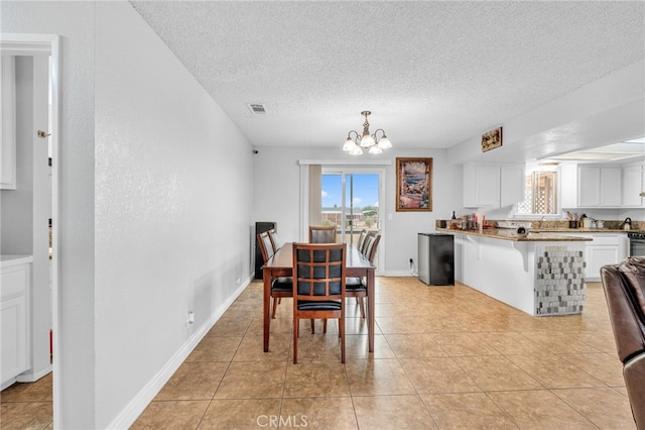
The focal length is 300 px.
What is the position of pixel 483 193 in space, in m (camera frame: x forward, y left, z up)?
(5.36, -2.87, 0.39)

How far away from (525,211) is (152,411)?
253 inches

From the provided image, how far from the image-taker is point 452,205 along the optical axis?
576 cm

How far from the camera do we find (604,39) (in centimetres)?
208

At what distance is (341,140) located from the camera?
5051 mm

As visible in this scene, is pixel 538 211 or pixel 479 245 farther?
pixel 538 211

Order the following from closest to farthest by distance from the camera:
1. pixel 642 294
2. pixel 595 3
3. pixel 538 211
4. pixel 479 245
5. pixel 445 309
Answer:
1. pixel 642 294
2. pixel 595 3
3. pixel 445 309
4. pixel 479 245
5. pixel 538 211

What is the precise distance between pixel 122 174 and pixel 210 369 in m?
1.57

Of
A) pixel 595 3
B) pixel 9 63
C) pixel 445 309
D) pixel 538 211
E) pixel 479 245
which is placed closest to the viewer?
pixel 595 3

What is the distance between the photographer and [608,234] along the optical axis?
518 cm

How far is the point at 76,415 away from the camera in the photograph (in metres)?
1.45

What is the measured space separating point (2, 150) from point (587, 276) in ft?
25.0

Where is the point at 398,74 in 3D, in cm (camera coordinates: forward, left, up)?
(261, -66, 122)

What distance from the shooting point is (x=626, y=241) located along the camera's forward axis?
5.16 meters

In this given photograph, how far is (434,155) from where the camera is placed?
5.74m

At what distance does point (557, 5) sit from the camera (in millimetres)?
1749

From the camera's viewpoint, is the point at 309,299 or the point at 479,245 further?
the point at 479,245

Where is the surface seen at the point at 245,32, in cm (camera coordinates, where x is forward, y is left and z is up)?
(201, 52, 122)

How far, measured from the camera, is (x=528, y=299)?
11.9 feet

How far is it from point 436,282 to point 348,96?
11.3 feet

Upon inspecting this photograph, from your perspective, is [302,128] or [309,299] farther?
[302,128]

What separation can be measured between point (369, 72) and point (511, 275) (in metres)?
3.20

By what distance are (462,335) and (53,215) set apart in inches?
130
